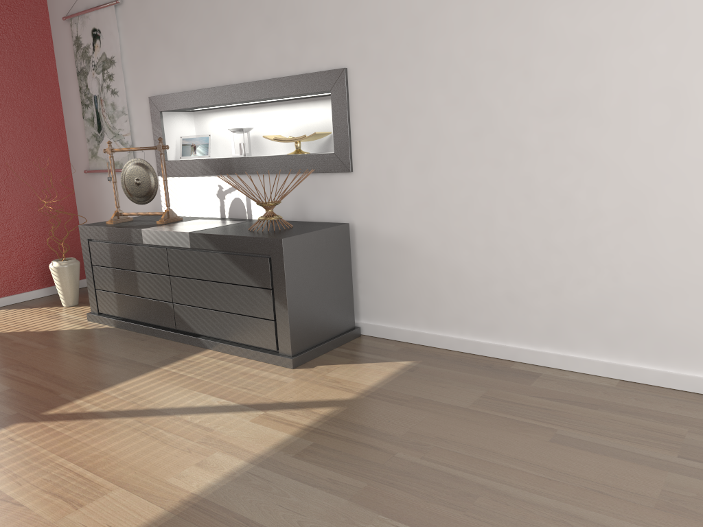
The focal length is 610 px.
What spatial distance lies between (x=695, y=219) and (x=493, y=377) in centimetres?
98

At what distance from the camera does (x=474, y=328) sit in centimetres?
286

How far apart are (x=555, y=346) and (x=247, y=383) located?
53.1 inches

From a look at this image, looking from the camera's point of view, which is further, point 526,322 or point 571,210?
point 526,322

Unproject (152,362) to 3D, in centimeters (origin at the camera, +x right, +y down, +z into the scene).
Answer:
(-98, 49, 300)

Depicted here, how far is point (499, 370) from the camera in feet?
8.69

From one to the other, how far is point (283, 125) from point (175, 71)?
776 mm

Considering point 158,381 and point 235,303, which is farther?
point 235,303

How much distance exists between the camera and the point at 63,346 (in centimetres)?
335

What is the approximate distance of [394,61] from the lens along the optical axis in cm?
284

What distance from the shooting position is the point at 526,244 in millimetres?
2629

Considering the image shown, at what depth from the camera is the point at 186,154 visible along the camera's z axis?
3.97m

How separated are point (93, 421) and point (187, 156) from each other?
207cm

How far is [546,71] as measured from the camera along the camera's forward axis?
244 cm

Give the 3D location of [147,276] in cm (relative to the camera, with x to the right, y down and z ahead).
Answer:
(-113, 7, 339)

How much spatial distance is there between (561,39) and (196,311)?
214cm

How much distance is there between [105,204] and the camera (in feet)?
14.8

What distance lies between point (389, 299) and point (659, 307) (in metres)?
1.26

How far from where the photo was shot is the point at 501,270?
2721 mm

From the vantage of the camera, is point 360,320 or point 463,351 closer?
point 463,351

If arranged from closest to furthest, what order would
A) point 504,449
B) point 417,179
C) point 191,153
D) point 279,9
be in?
1. point 504,449
2. point 417,179
3. point 279,9
4. point 191,153

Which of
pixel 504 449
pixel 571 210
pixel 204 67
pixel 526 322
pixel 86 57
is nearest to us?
pixel 504 449

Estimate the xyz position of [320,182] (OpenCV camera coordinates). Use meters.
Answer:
(-0.17, -0.43, 3.24)
